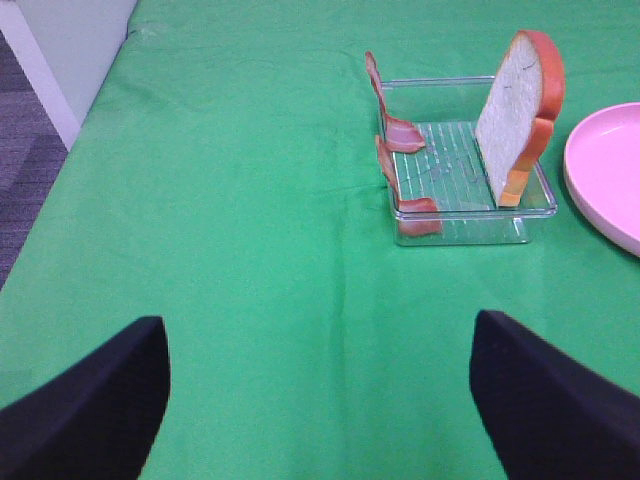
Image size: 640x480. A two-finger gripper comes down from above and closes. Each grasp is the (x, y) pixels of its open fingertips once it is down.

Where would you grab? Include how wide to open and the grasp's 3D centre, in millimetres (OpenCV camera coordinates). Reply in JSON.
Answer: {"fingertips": [[354, 160], [403, 159]], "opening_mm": 42, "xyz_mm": [53, -51, 427]}

